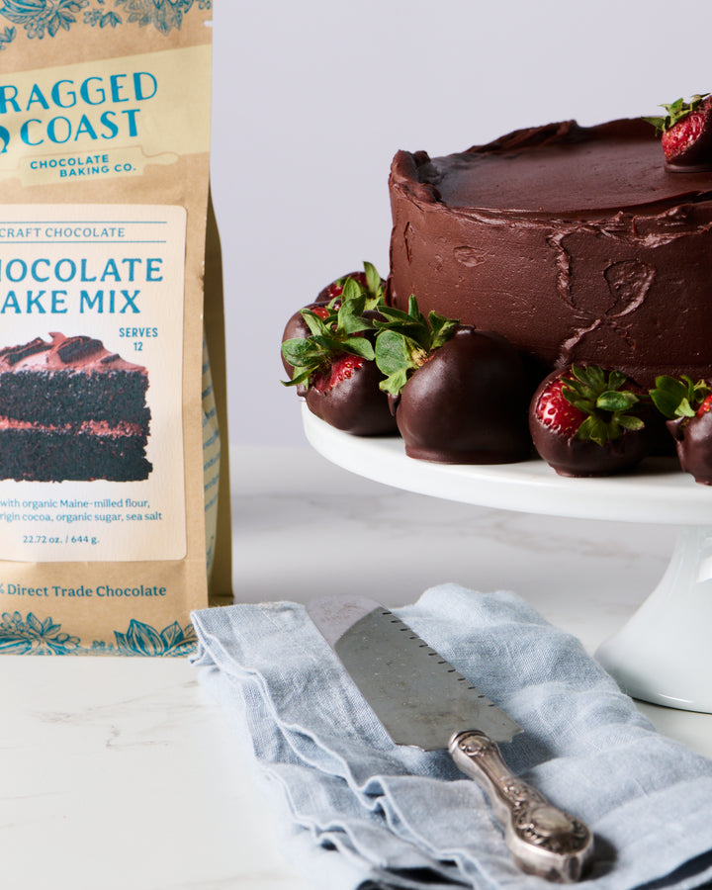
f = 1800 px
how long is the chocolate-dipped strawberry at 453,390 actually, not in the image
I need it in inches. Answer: At full length, the chocolate-dipped strawberry at 453,390 measures close to 2.8 in.
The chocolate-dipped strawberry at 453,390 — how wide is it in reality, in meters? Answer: The breadth of the chocolate-dipped strawberry at 453,390 is about 0.049 m.
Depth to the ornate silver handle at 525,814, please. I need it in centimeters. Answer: Seen from the camera, the ornate silver handle at 525,814 lies at a depth of 53.8 cm.
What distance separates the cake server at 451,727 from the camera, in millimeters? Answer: The camera sees the cake server at 451,727 at a depth of 592 mm.
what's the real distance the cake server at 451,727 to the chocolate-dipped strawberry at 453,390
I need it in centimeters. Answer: The 3D distance between the cake server at 451,727 and the chocolate-dipped strawberry at 453,390 comes to 11.3 cm.
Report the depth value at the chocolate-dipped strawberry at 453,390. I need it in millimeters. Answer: Measured from the camera, the chocolate-dipped strawberry at 453,390 is 611 mm away.
